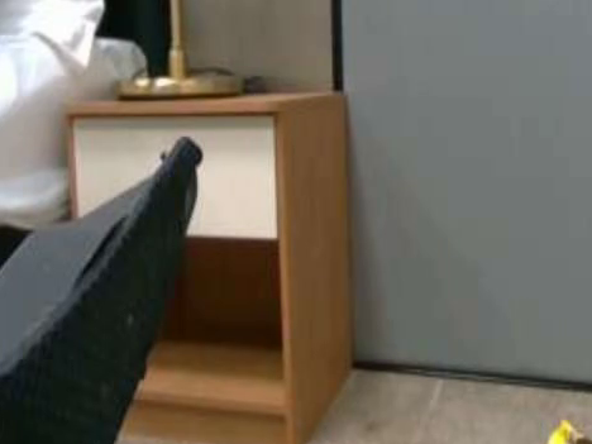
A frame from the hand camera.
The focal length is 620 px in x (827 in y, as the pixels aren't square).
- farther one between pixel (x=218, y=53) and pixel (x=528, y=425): pixel (x=218, y=53)
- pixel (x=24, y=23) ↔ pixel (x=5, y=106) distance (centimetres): 15.2
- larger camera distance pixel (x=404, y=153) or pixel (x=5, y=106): pixel (x=404, y=153)
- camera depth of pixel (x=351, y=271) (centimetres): 123.5
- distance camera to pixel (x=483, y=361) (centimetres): 114.8
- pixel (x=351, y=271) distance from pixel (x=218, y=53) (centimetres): 42.1
